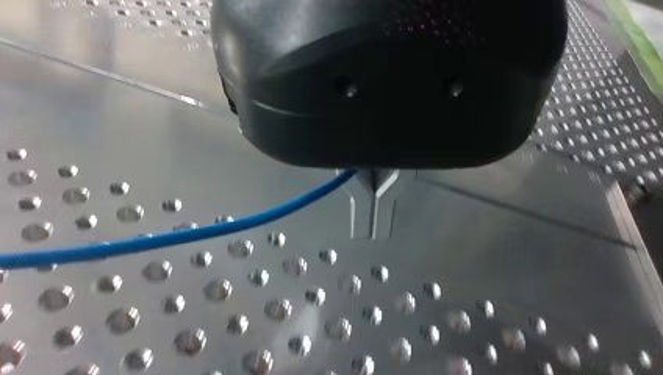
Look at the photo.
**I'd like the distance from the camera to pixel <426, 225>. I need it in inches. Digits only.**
7.9

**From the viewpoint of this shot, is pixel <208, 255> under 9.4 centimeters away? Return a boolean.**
False

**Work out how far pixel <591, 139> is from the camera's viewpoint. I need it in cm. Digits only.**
30.5

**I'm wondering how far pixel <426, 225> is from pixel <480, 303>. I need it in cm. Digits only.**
4.1

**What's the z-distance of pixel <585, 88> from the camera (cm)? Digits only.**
37.5

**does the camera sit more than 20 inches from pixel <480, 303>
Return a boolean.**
False

